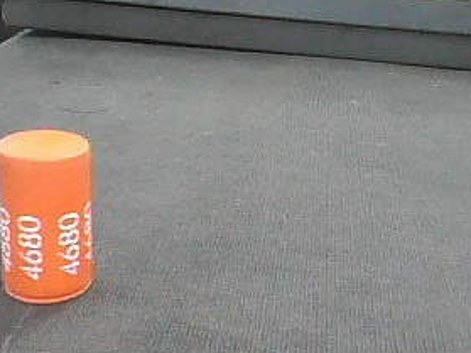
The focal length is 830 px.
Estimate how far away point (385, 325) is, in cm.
42.4
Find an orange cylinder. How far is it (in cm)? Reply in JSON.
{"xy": [44, 164], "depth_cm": 39.6}
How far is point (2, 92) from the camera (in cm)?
76.5
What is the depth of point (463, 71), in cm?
92.6
